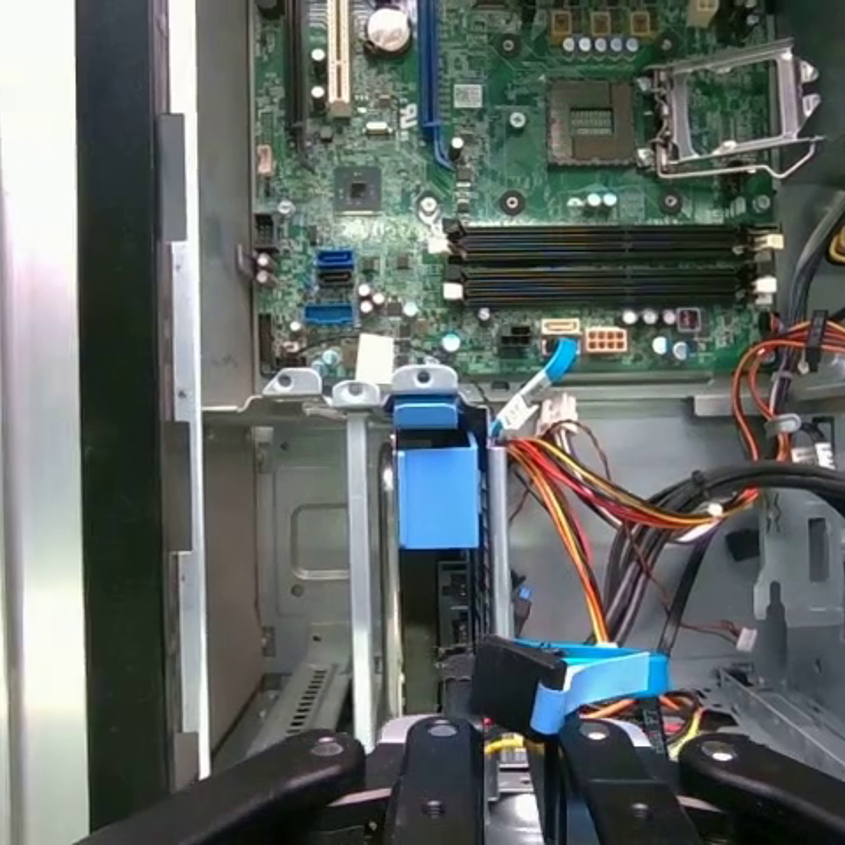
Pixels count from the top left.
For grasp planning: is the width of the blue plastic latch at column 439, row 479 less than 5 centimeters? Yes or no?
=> Yes
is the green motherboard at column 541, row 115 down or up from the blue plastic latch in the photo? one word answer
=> up
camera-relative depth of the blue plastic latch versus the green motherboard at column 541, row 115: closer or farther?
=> closer
